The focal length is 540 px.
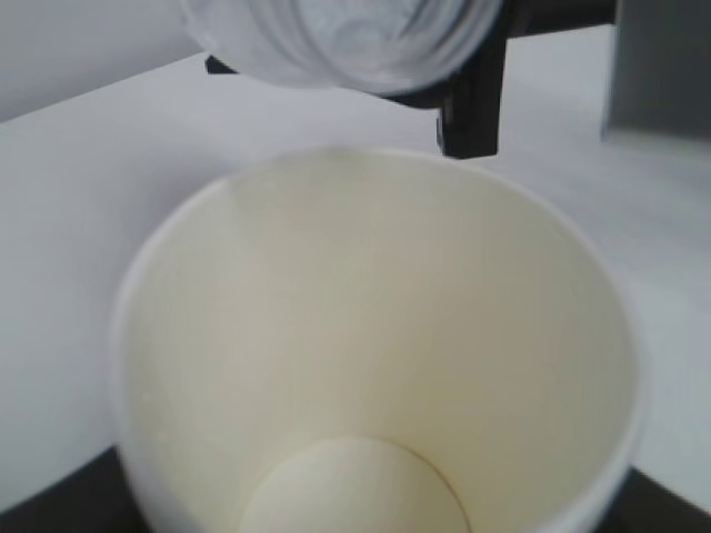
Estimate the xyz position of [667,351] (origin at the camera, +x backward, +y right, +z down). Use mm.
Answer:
(-250, 141, 47)

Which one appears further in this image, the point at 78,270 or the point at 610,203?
the point at 610,203

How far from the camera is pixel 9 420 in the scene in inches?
8.08

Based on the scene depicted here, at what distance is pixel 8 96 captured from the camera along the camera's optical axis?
0.365m

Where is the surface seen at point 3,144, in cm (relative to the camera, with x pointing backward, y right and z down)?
(-33.5, -21.3, -6.3)

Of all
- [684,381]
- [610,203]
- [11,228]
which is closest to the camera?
[684,381]

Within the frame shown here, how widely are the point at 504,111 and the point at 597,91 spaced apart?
89mm

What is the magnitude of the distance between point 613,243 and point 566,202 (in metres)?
0.039

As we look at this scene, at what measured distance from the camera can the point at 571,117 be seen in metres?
0.401

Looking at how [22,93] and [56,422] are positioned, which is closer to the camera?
[56,422]

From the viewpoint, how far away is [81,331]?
23.7 centimetres

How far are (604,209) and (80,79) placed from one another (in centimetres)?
36.5

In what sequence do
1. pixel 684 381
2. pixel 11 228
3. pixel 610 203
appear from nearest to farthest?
pixel 684 381 < pixel 11 228 < pixel 610 203

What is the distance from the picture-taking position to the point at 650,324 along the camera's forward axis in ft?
0.855

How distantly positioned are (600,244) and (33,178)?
0.319 metres

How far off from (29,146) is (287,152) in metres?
0.155

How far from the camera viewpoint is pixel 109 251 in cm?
27.3

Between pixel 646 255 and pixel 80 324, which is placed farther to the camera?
pixel 646 255

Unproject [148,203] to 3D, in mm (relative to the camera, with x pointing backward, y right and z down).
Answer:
(-301, -114, -25)

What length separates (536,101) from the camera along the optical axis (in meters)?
0.416

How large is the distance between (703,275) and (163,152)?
0.312 m

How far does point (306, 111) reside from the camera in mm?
382

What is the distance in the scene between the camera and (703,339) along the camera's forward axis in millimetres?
256
